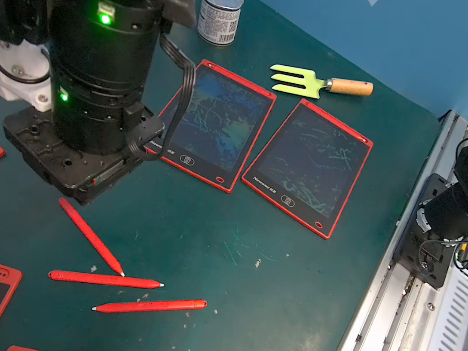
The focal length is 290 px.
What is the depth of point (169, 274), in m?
0.319
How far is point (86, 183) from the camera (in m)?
0.196
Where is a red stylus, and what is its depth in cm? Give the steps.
Position in the image: (74, 215)
Edges: (59, 198), (123, 275)
Size in pixels = sqrt((123 - 59)^2 + (275 - 198)^2) = 100 px
Real size: about 11.5 cm
Depth = focal length * real size / size in pixels = 290 * 11.5 / 100 = 33.4 cm
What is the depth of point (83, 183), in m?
0.193
